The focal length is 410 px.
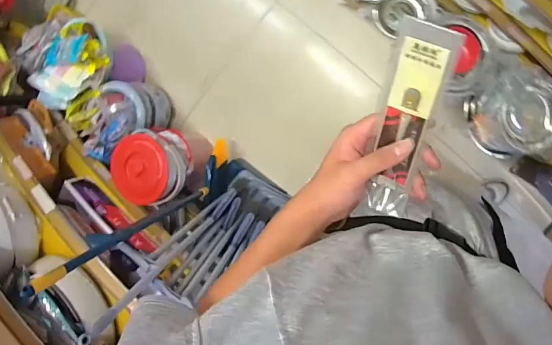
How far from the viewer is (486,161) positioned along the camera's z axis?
133.9 centimetres

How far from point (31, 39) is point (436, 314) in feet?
6.418

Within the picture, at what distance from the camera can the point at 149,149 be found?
125.1cm

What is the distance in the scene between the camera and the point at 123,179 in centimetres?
123.5

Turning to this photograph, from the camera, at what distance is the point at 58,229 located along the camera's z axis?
3.288ft

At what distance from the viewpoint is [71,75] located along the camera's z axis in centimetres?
123.9

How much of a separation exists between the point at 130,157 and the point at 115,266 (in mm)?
354

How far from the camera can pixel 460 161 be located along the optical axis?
141.1cm

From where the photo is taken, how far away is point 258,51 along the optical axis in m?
1.539

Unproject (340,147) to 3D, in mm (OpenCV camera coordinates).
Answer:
(63, -24, 395)

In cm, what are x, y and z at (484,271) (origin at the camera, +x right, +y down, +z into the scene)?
(19.9, 10.1, 35.6)

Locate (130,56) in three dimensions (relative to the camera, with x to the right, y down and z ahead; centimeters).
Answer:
(-58.9, -43.8, 149.9)

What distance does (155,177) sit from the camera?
122.1 centimetres

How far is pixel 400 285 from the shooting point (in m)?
0.328

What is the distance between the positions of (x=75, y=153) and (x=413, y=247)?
1.249m
